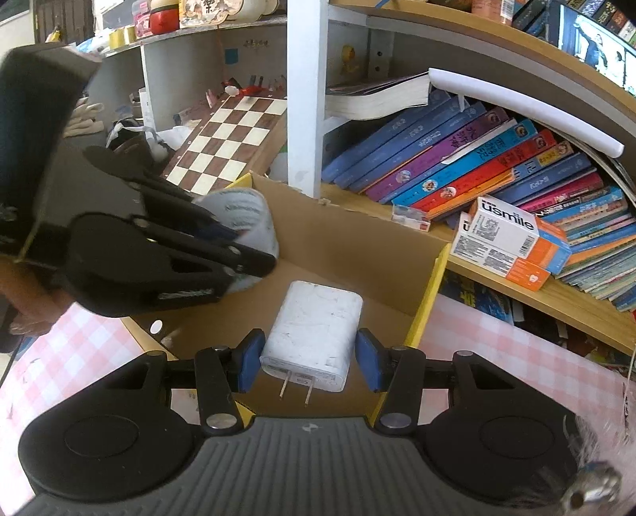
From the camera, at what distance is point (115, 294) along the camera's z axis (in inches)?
3.54

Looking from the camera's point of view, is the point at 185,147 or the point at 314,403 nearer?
the point at 314,403

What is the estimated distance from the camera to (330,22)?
28.8 centimetres

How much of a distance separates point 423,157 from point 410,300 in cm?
19.0

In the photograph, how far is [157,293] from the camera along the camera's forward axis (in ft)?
0.349

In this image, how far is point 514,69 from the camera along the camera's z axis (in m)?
0.324

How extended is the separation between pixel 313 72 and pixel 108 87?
0.815 metres

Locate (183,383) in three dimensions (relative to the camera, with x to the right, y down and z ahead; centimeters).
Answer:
(-4.0, 3.8, 8.4)

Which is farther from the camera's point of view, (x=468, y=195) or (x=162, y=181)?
(x=468, y=195)

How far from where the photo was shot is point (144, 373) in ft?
0.244

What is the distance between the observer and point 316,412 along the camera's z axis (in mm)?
260

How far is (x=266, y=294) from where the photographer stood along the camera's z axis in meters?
0.353

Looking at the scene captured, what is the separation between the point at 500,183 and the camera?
293 mm

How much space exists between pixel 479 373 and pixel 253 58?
749 millimetres

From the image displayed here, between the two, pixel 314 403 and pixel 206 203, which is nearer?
pixel 206 203

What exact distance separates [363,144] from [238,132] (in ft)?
0.596

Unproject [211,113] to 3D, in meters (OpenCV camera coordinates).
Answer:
(-0.159, -0.251, 0.429)

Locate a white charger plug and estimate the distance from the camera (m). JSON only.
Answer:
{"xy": [314, 334], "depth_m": 0.132}

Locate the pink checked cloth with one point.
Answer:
[497, 357]
